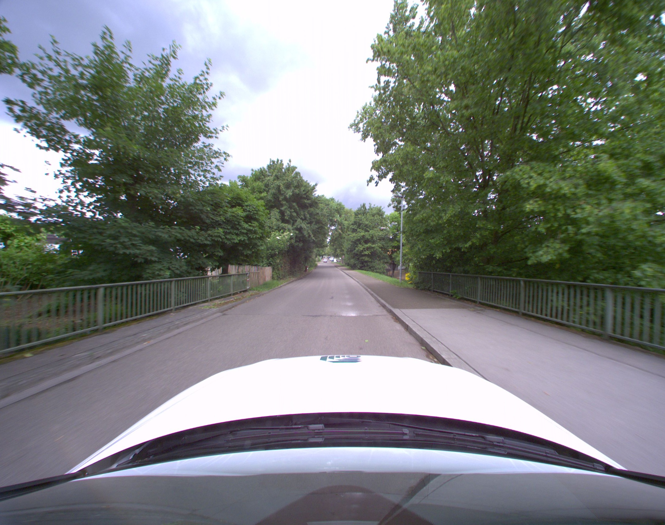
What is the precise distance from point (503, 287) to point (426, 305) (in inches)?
89.1

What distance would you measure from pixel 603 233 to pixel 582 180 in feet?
4.55

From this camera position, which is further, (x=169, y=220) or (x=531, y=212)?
(x=169, y=220)

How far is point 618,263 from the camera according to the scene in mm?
5842

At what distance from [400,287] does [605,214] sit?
1087 centimetres

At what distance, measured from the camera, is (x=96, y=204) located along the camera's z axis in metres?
9.21

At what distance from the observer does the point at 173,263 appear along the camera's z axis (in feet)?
31.1

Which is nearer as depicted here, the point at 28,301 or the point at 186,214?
the point at 28,301

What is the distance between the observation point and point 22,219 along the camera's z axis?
4.24 m

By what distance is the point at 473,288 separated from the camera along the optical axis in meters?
8.91

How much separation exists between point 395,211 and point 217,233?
58.6ft

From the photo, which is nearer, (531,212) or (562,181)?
(562,181)

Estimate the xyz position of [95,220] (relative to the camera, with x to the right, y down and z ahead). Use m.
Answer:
(-8.07, -1.34, 8.30)

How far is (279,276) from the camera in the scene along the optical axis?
772 inches

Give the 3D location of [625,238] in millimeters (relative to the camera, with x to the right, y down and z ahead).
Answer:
(5720, -451, 4929)

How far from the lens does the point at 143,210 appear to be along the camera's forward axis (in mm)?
11136

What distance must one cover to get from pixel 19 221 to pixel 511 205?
1132 cm

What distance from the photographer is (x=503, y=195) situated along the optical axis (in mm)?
7693

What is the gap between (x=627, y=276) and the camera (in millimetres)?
4897

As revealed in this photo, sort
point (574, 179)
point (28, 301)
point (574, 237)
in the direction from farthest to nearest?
point (574, 179), point (574, 237), point (28, 301)

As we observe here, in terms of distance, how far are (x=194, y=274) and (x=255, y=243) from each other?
12.4ft

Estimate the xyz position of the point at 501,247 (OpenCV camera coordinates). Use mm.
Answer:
(5194, -416, 7852)

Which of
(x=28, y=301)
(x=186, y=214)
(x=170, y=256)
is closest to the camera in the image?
(x=28, y=301)
